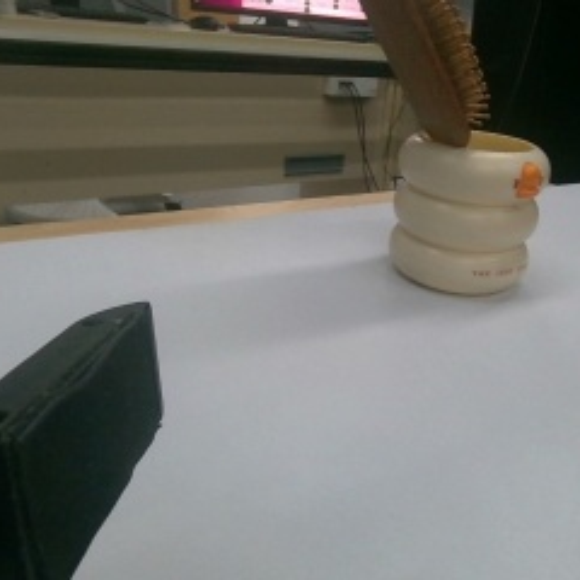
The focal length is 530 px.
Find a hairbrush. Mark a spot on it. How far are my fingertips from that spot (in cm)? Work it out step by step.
Where the fingertips would meet: pixel (390, 325), depth ≈ 11.4 cm
Hairbrush: pixel (421, 35), depth ≈ 28.5 cm
Ahead = object depth − fingertip depth = 28.5 − 11.4 = 17.1 cm
Right of the fingertips ≈ 3.2 cm
Down from the fingertips ≈ -14.7 cm
Distance = √(ahead² + right² + down²) = √(17.1² + 3.2² + (-14.7)²) = 22.8 cm
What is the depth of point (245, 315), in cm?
31.7
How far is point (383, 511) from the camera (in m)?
0.195
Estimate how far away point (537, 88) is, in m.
1.481
